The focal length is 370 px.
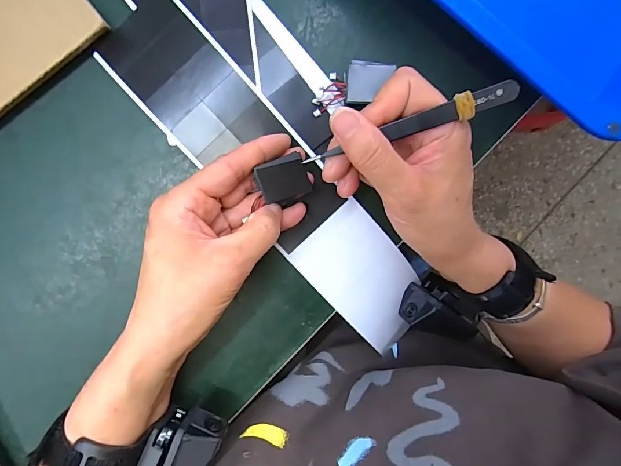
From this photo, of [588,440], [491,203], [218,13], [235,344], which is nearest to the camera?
[588,440]

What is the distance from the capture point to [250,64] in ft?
0.82

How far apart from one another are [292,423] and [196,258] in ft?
0.51

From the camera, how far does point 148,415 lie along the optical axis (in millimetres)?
220

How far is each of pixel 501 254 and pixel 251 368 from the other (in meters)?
0.20

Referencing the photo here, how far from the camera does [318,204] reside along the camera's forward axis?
271 millimetres

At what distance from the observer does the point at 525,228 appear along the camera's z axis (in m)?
1.07

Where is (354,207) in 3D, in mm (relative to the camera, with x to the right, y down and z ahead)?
(32, -19, 270)

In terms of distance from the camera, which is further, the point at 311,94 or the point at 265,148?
the point at 311,94

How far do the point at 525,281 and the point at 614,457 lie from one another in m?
0.10

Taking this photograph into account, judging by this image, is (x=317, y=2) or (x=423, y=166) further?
(x=317, y=2)

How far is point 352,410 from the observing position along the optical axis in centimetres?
26.9

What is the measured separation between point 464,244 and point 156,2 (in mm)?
253

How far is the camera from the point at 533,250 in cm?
108.0

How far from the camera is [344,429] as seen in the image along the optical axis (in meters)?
0.26

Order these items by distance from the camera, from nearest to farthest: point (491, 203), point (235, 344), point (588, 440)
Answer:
point (588, 440) < point (235, 344) < point (491, 203)

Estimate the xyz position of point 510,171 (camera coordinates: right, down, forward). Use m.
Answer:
(0.571, -0.176, 1.046)

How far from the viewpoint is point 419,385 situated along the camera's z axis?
25.9cm

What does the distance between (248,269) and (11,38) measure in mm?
205

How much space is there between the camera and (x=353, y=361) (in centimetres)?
32.9

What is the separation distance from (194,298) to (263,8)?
19.8 centimetres

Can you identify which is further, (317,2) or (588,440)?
(317,2)

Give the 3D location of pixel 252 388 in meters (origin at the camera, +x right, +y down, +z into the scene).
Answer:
(-0.044, 0.117, 0.279)
